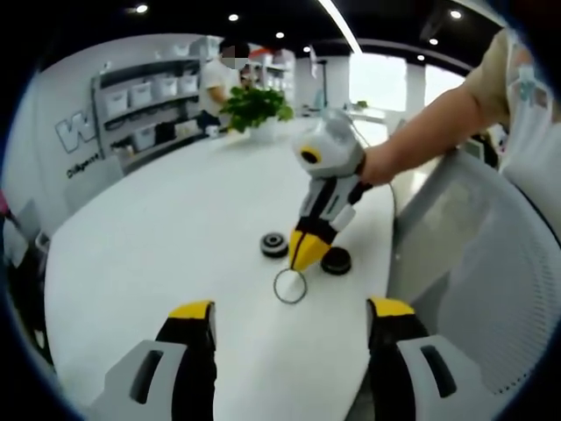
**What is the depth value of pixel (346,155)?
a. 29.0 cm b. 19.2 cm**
b

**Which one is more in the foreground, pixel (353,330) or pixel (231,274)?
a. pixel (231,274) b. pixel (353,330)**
b

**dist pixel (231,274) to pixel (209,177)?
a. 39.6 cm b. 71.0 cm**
a

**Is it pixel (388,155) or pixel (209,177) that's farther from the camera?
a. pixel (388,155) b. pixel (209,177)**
b

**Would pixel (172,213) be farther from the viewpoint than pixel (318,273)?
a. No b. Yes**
b

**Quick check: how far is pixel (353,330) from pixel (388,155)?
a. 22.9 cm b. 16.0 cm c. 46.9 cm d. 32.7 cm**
a

